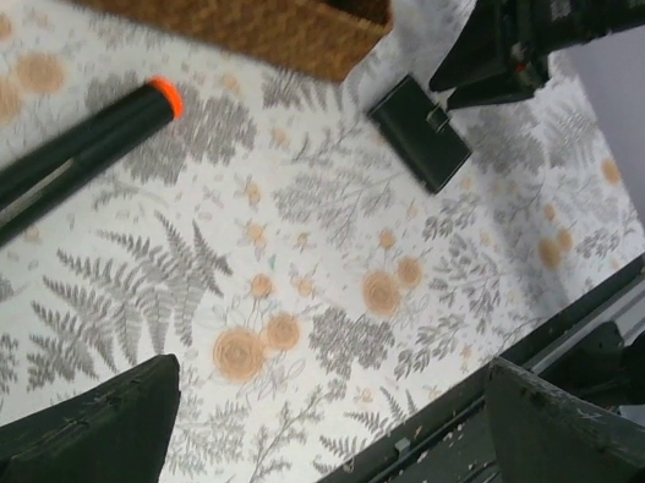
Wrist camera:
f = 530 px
[INFO] required jaw opening for the wallet (mm): 102
[INFO] the wallet camera depth (mm): 516
